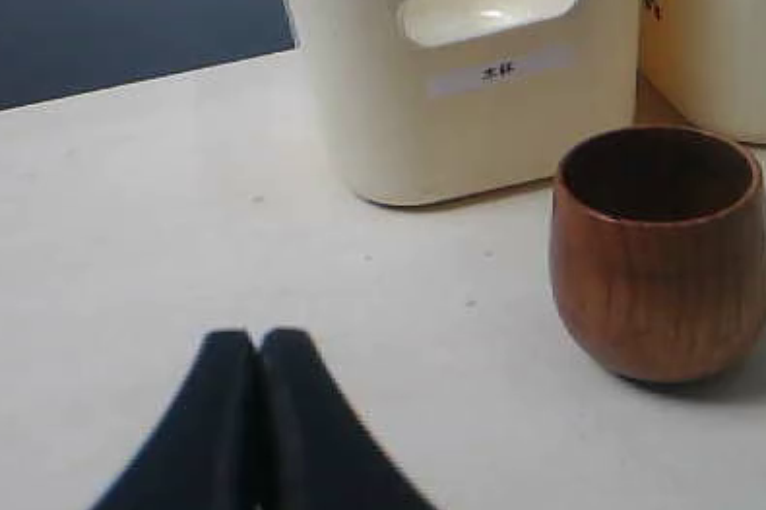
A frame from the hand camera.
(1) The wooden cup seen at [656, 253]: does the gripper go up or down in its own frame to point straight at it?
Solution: Down
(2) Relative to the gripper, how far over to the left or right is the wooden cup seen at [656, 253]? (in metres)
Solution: Right: 0.140 m
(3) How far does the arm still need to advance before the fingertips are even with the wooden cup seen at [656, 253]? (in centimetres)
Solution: 19.6 cm
